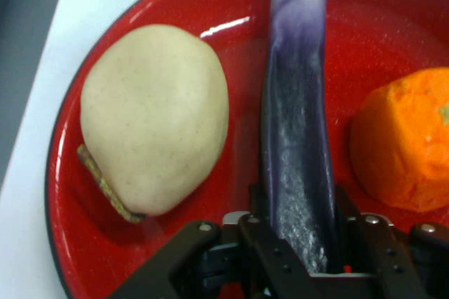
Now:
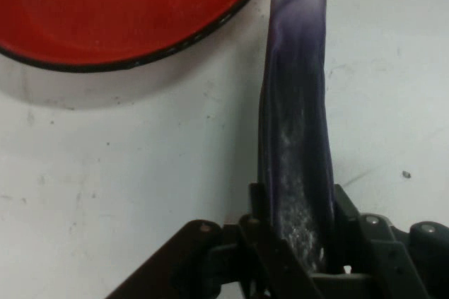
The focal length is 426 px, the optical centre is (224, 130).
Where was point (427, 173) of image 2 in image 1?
out of view
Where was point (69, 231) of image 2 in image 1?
out of view
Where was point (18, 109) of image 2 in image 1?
out of view
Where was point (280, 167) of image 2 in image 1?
moved
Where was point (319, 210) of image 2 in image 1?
moved
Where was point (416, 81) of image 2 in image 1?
out of view
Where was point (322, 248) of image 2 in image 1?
moved
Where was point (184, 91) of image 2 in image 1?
out of view
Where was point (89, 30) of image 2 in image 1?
out of view
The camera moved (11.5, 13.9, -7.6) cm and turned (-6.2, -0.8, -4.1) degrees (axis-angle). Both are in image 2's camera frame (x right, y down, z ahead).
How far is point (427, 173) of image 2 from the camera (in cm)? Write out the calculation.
In image 1: out of view, so can't triangulate
Depth by eye ≈ 24.2 cm
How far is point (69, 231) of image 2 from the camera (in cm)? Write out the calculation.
In image 1: out of view, so can't triangulate
Depth by eye ≈ 25.9 cm
